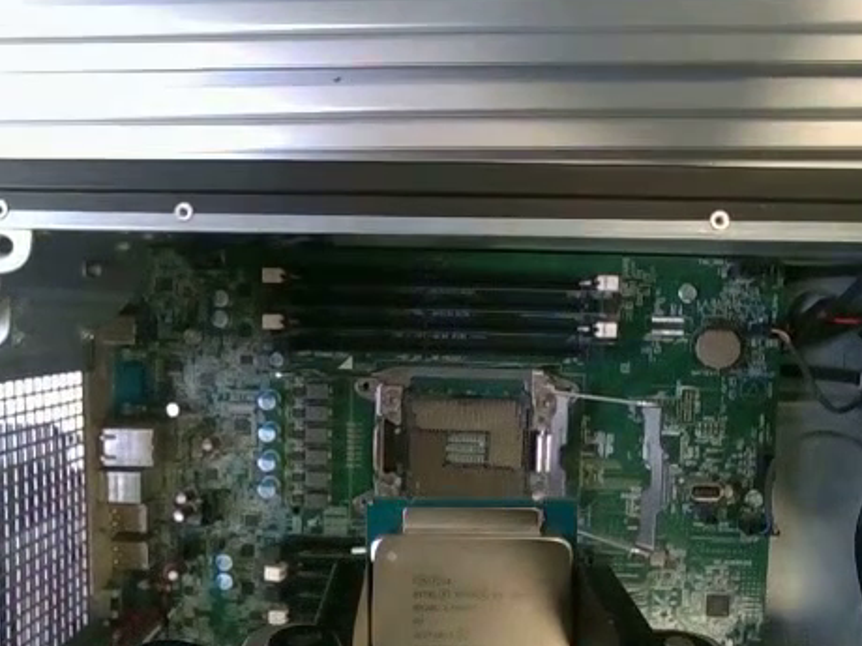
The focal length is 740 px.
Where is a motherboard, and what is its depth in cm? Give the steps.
Position in the image: (313, 405)
Endpoints: (100, 496), (769, 526)
Size in the image = √((769 - 100)² + (526 - 496)²) = 670 px
Real size ≈ 30.5 cm
Depth = focal length × real size / size in the image = 740 × 30.5 / 670 = 33.7 cm
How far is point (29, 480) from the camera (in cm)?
26.0
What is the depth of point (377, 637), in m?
0.143
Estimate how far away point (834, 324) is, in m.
0.341
